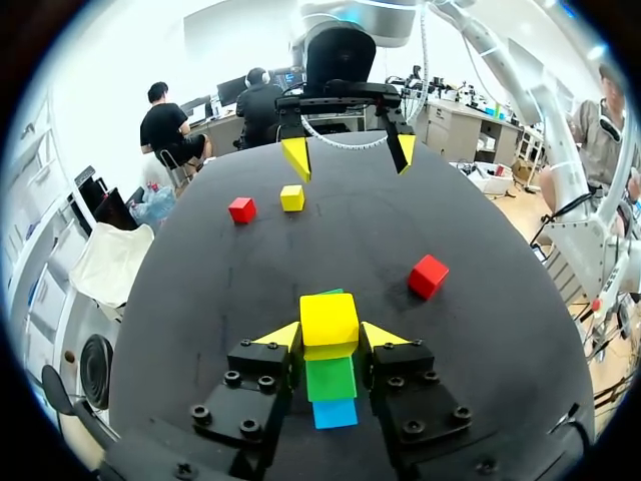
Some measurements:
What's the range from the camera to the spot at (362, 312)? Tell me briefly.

It's about 207 mm away.

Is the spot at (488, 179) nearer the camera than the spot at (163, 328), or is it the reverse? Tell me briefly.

The spot at (163, 328) is closer.

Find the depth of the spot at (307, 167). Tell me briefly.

It's 162 mm away.

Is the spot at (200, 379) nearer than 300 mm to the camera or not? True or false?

true

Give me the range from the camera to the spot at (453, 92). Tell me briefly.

Close to 1851 mm.

